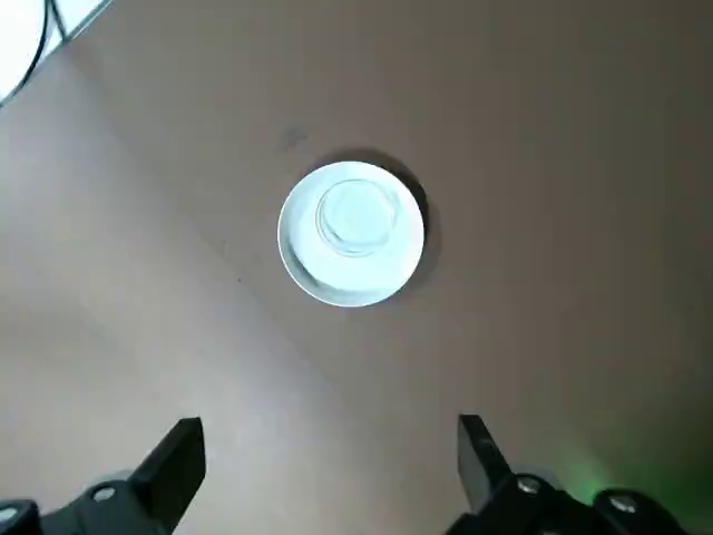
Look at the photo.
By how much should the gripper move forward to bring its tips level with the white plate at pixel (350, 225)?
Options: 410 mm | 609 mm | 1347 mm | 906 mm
410 mm
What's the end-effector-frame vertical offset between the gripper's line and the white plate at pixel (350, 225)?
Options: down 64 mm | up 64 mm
up 64 mm
